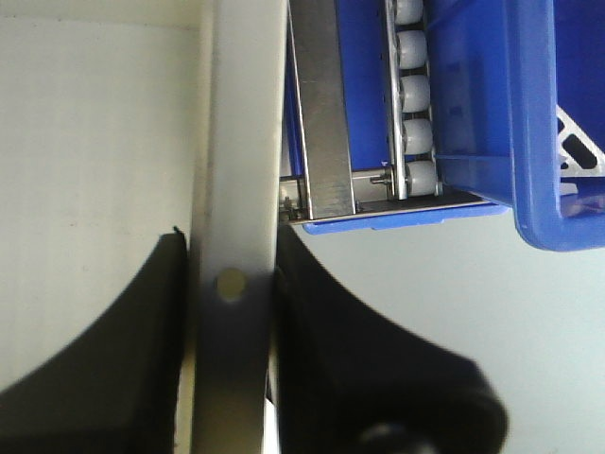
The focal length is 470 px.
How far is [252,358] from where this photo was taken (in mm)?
95

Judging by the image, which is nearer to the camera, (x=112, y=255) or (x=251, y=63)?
(x=251, y=63)

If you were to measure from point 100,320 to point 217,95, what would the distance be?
0.046 m

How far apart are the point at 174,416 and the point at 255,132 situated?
0.056m

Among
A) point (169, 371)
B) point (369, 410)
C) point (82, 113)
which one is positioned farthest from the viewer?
point (82, 113)

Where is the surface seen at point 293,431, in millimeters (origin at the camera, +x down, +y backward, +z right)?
(39, -83, -1)

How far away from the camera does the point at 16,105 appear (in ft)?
0.919

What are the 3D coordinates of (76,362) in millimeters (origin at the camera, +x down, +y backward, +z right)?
(21, -65, -31)

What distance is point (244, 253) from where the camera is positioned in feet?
0.302

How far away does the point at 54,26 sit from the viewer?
0.934ft

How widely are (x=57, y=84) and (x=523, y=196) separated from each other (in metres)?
0.264

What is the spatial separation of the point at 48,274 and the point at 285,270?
24.5 centimetres

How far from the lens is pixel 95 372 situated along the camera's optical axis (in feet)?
0.205

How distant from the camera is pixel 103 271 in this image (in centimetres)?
29.3

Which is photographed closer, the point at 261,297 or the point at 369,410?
the point at 369,410

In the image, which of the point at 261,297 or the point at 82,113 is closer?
the point at 261,297

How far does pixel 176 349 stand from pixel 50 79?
0.254 meters

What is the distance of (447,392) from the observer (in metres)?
0.054

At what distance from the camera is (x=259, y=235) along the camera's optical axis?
0.092 meters

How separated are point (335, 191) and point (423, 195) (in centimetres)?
8.4

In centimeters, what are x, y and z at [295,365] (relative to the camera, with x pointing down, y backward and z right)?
(2.7, -7.9, -0.1)

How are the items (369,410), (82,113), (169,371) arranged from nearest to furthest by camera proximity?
(369,410) < (169,371) < (82,113)

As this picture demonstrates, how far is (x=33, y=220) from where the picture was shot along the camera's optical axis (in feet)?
0.923
